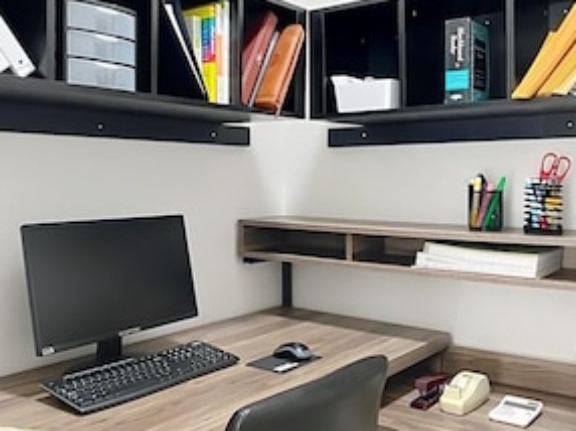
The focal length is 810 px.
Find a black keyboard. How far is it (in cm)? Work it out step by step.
Location: (137, 375)
Edge pixels: (51, 395), (230, 353)
Size in pixels = √((230 - 51)² + (395 - 353)²) = 184 px
True size ≈ 35.5 cm
Depth = focal length × true size / size in pixels = 810 × 35.5 / 184 = 156.3 cm
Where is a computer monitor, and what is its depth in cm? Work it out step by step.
Location: (105, 280)
Edge pixels: (29, 297), (190, 262)
Size in pixels = √((190 - 29)² + (297 - 262)²) = 165 px
True size ≈ 33.7 cm
Depth = focal length × true size / size in pixels = 810 × 33.7 / 165 = 165.4 cm
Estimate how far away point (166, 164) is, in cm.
200.1
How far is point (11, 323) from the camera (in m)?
1.65
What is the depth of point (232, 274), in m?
2.21
